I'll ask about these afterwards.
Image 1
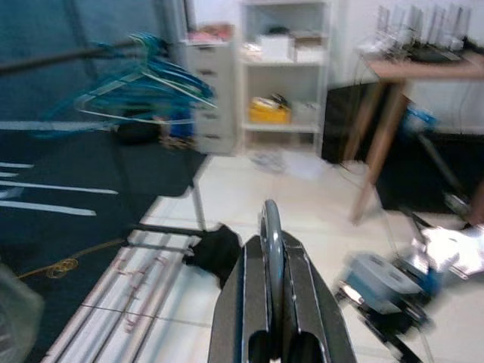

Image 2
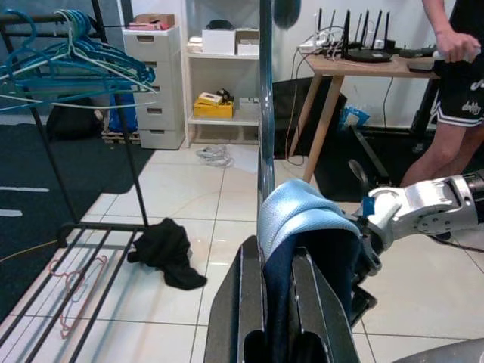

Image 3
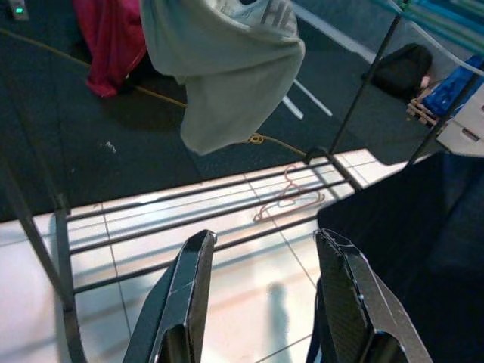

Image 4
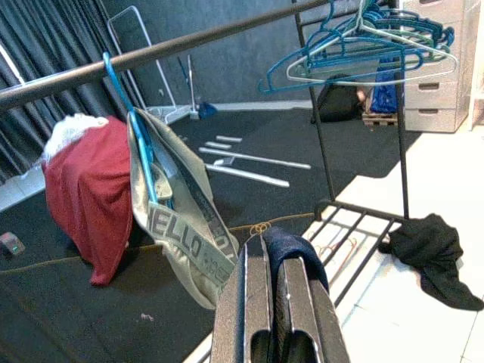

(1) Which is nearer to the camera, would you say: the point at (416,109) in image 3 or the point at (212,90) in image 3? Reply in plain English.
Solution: Checking the point at (416,109) in image 3 against the point at (212,90) in image 3, the one with less depth is the point at (212,90) in image 3.
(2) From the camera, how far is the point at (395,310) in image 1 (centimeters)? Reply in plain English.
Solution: The point at (395,310) in image 1 sits 30.9 centimetres from the camera.
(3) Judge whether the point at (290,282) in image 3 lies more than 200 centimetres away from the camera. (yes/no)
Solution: no
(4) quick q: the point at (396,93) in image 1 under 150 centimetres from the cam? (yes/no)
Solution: yes
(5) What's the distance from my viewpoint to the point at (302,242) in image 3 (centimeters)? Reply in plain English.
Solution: The distance from the camera to the point at (302,242) in image 3 is 104.9 centimetres.
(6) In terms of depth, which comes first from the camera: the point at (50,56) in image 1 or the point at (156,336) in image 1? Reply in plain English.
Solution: Of the point at (50,56) in image 1 and the point at (156,336) in image 1, nearest the camera position is the point at (50,56) in image 1.
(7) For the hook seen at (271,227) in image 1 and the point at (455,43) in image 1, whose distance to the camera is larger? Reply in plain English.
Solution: Measured from the camera, the farther of the hook seen at (271,227) in image 1 and the point at (455,43) in image 1 is the point at (455,43) in image 1.
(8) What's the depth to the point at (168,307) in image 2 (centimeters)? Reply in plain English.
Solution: The range from the camera to the point at (168,307) in image 2 is 105.7 centimetres.
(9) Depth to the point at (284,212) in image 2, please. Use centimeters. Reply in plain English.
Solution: By my estimate, the point at (284,212) in image 2 is 9.5 centimetres from the camera.
